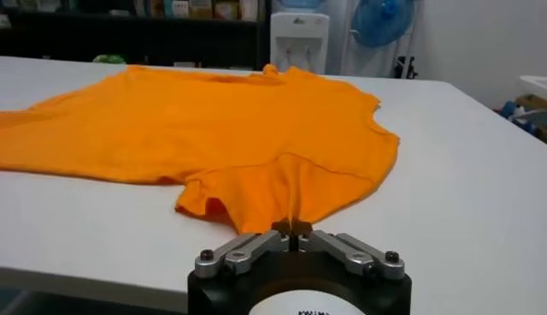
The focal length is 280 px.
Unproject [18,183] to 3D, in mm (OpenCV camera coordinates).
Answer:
(-252, 24, 271)

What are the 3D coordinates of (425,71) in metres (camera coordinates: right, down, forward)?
(0.967, -0.567, 1.812)

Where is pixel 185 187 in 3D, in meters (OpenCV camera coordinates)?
(-0.087, 0.027, 0.265)

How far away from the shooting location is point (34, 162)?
0.297 m

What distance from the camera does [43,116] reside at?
15.73 inches

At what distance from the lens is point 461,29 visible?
5.489 ft

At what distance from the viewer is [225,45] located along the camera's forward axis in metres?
1.854

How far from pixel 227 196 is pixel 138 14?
6.631 feet

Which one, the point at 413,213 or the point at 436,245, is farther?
the point at 413,213

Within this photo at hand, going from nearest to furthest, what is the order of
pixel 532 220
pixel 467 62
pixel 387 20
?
pixel 532 220, pixel 387 20, pixel 467 62

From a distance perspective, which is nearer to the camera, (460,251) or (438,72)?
(460,251)

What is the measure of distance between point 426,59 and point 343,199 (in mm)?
1890

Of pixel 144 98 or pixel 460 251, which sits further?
pixel 144 98

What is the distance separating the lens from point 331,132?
0.386m

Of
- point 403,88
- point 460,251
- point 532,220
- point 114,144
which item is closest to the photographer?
point 460,251

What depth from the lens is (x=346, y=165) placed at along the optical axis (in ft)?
1.013

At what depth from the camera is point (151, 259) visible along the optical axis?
0.195 metres

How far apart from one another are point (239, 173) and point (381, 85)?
0.474 metres

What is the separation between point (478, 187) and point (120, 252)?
0.330m

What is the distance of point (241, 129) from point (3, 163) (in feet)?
0.855

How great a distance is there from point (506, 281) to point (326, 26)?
56.77 inches

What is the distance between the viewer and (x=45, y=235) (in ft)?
0.697

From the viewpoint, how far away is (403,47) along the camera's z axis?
171.6cm
